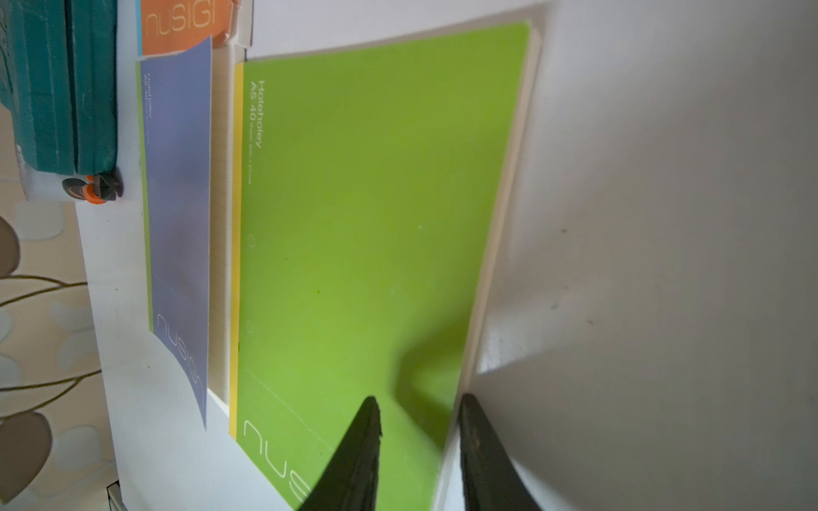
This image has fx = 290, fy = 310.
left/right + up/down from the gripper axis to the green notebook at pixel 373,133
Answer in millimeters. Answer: left: 14 mm; up: 78 mm
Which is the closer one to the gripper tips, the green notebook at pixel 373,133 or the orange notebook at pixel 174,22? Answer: the green notebook
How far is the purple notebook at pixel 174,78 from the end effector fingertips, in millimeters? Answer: 226 mm
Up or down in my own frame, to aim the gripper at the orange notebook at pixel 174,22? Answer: up
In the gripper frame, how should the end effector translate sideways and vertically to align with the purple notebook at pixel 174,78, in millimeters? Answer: left: 148 mm; up: 99 mm
